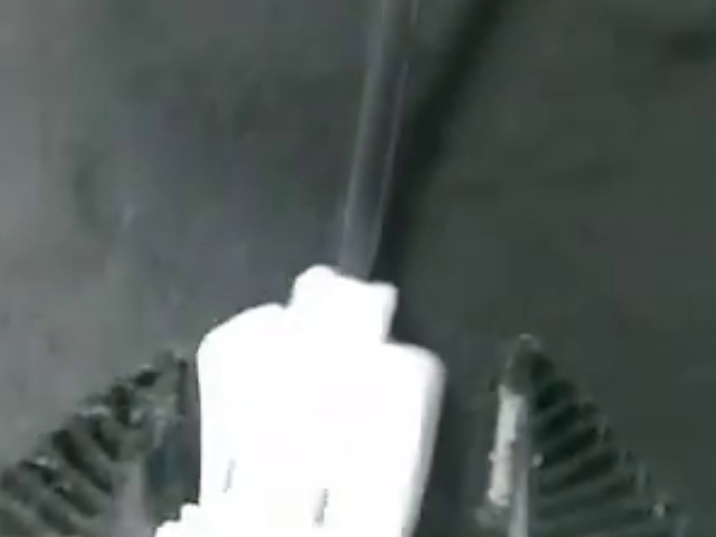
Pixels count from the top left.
Estimate depth: pixel (584, 245). Give it in inches. Round it. Number only. 5
If you measured straight from pixel (584, 245) to pixel (487, 49) with a ruler, what would you get, in inches? Round it. Number only. 1
Depth reading at pixel (126, 279), in inches? Round it. Number only. 6
